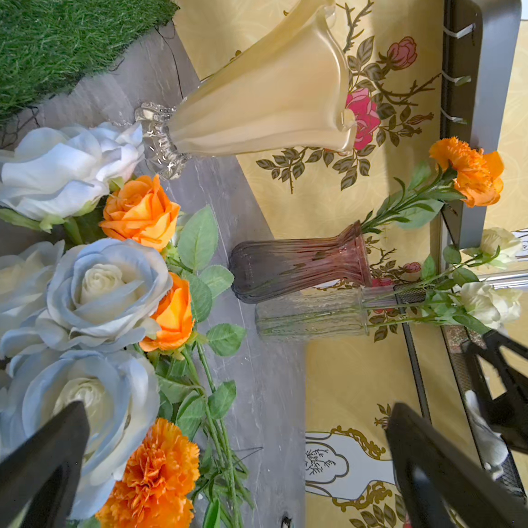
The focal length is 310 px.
Q1. In a depth map from this camera where larger values mean farther, would the marigold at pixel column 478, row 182 have a larger value than the purple vase at pixel column 274, row 268?
A1. no

Q2. Would a person facing the camera need to reach to their right to get the marigold?
A2. no

Q3. After a horizontal flip of the picture, would the purple vase at pixel column 274, row 268 sit further to the right or left than the marigold?
A3. right

Q4. Would a rightward sideways sweep of the gripper, in the camera's view, be the direction that could clip the purple vase at pixel column 274, row 268?
A4. yes

